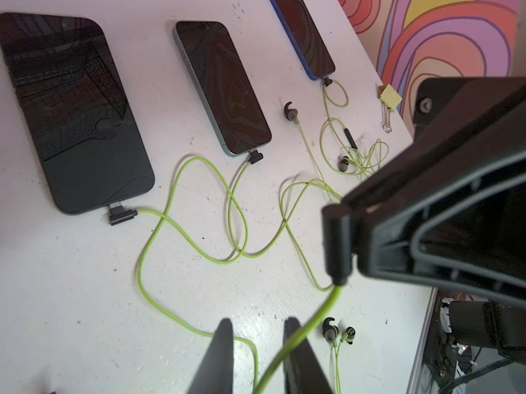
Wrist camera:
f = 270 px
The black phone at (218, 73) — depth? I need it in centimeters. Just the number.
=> 30.6
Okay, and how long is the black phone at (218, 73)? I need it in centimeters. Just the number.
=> 14.8
